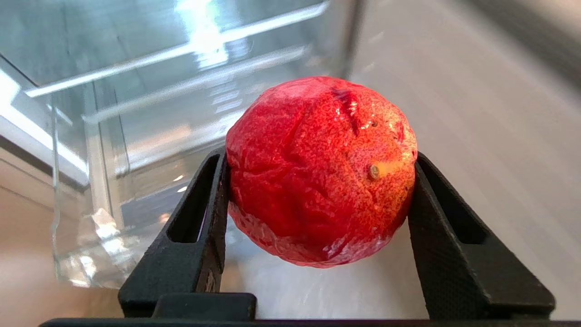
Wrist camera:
Question: What's the distance to the spot at (x=524, y=255) from the camera position?
Answer: Maybe 327 millimetres.

Question: What's the distance to the spot at (x=79, y=78) from the camera position?
Answer: Maybe 413 millimetres.

Question: What's the distance to the spot at (x=178, y=152) from the camera position?
Answer: Maybe 576 millimetres.

Question: What's the distance to the spot at (x=88, y=156) from the camera position?
Answer: Maybe 506 millimetres.

